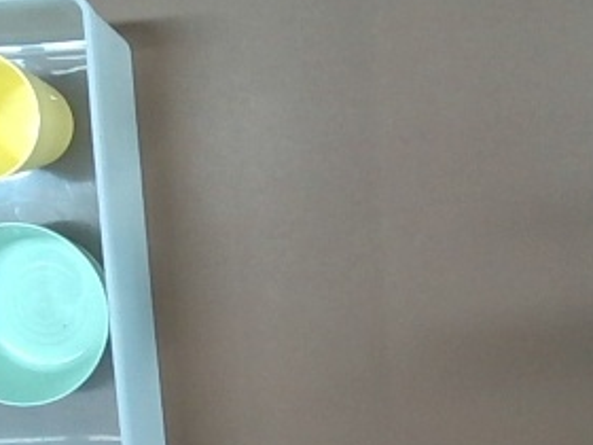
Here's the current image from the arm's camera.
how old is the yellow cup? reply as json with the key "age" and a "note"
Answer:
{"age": null, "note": "can't tell its age from a photo"}
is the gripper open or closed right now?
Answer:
i can't tell, since no part of the gripper is visible in the photo.
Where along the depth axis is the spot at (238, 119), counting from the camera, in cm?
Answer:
56.1 cm
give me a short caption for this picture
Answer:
colorful dishes in a grey tray
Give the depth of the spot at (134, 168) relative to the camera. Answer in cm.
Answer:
55.4 cm
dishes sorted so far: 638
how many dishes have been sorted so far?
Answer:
638 dishes
